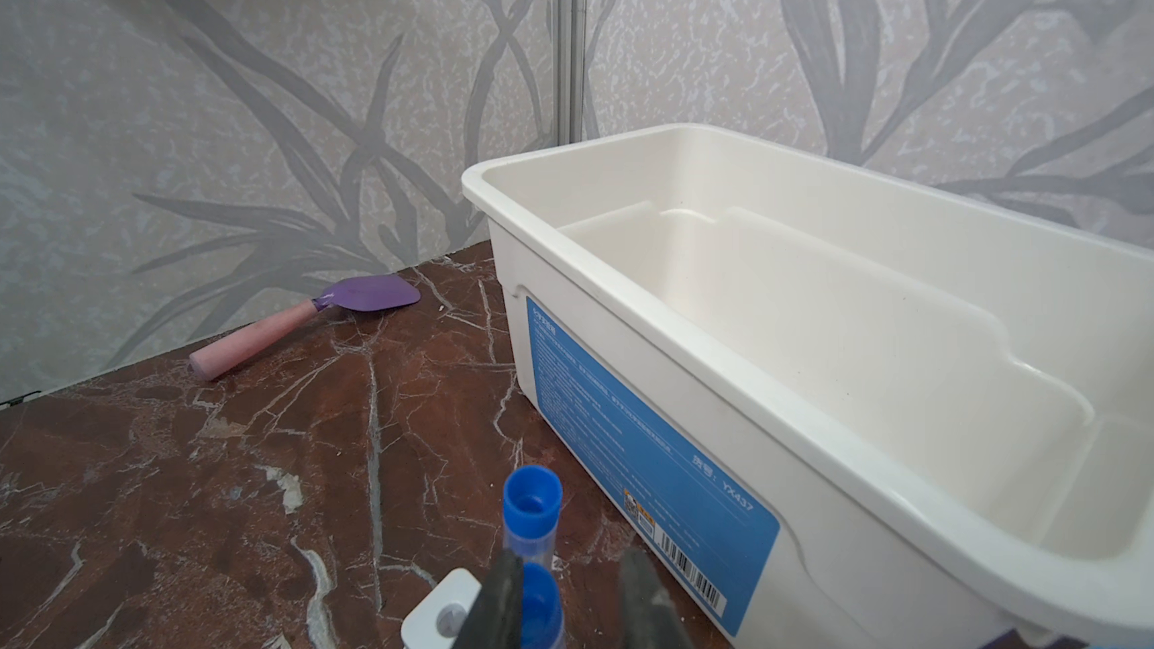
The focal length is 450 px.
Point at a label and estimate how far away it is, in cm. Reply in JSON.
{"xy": [704, 523], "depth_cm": 20.8}
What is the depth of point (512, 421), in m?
0.359
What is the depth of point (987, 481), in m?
0.276
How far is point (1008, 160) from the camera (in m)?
0.356
